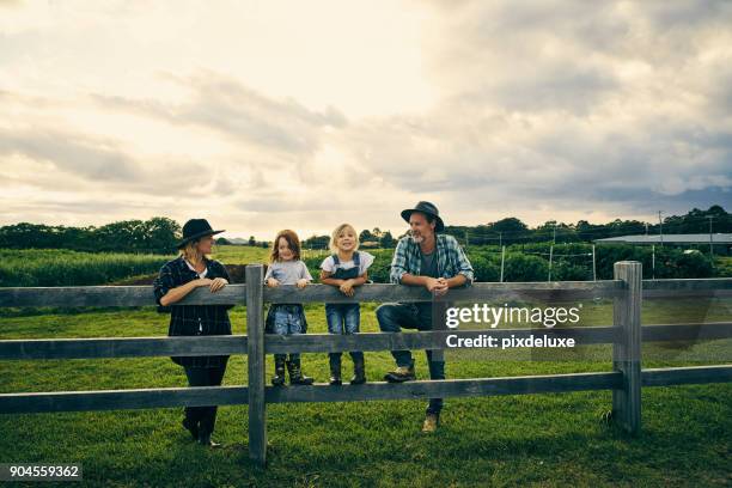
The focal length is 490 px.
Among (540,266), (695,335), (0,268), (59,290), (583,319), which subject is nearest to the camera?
(59,290)

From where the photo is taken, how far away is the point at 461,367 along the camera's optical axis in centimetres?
748

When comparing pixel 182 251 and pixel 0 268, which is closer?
pixel 182 251

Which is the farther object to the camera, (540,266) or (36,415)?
(540,266)

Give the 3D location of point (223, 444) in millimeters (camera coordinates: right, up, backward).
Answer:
(-1333, -1868, -4582)

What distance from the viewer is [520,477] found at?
3.90 m

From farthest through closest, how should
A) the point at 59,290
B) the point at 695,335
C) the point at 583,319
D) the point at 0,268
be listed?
the point at 0,268
the point at 583,319
the point at 695,335
the point at 59,290

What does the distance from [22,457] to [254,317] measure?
2.52 m

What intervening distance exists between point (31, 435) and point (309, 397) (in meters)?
2.99

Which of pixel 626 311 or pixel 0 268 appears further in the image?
pixel 0 268

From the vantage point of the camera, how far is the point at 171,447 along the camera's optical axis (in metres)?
4.54

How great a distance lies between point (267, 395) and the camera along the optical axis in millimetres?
4332

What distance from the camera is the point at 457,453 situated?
432cm

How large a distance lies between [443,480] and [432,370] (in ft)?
4.23

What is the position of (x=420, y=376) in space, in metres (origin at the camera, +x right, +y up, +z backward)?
(0.78, -1.90, -7.05)

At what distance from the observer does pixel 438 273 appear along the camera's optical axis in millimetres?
5109

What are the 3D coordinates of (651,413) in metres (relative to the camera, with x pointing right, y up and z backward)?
(3.10, -1.84, -5.34)

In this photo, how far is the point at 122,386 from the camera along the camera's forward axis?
279 inches

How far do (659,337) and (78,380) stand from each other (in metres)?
7.86

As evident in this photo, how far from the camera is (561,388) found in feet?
15.5

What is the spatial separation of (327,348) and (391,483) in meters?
1.19

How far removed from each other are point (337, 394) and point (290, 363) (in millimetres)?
545

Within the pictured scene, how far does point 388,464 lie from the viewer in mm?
4145
